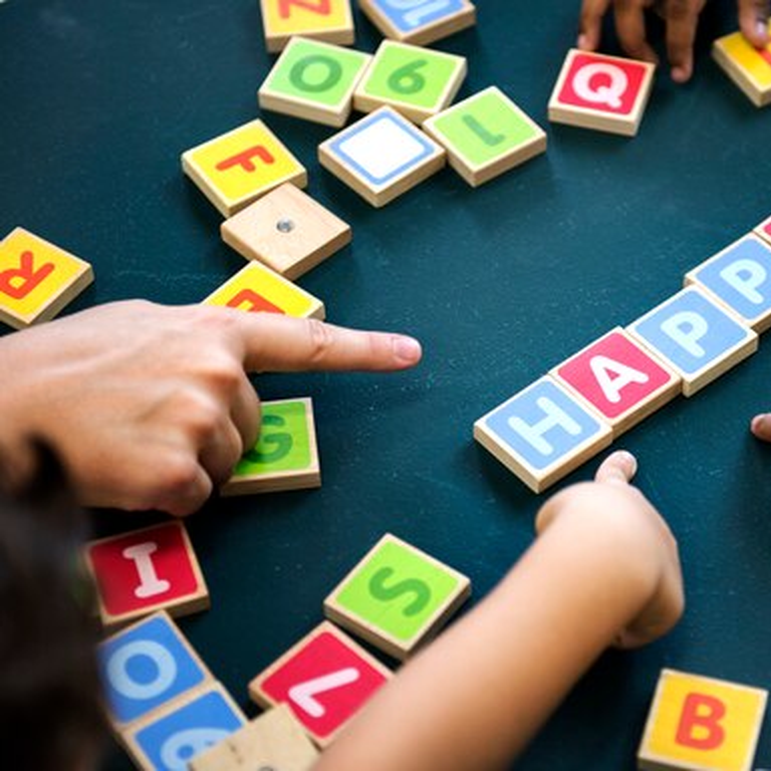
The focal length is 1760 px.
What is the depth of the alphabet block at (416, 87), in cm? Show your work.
Edge pixels: (363, 74), (456, 94)
True size ≈ 3.4 cm
Size in the image = sqrt((456 - 363)^2 + (94 - 74)^2) = 95 px
Distance = focal length * true size / size in the image = 1760 * 3.4 / 95 = 63.0 cm
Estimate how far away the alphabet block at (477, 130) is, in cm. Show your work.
Edge pixels: (449, 164), (532, 118)
True size ≈ 3.3 cm
Size in the image = sqrt((532 - 449)^2 + (164 - 118)^2) = 95 px
Distance = focal length * true size / size in the image = 1760 * 3.3 / 95 = 61.1 cm
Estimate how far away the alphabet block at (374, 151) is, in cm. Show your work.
Edge pixels: (341, 181), (421, 129)
True size ≈ 3.3 cm
Size in the image = sqrt((421 - 341)^2 + (181 - 129)^2) = 95 px
Distance = focal length * true size / size in the image = 1760 * 3.3 / 95 = 61.1 cm
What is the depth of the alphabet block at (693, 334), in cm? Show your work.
Edge pixels: (665, 300), (727, 371)
True size ≈ 3.0 cm
Size in the image = sqrt((727 - 665)^2 + (371 - 300)^2) = 94 px
Distance = focal length * true size / size in the image = 1760 * 3.0 / 94 = 56.2 cm
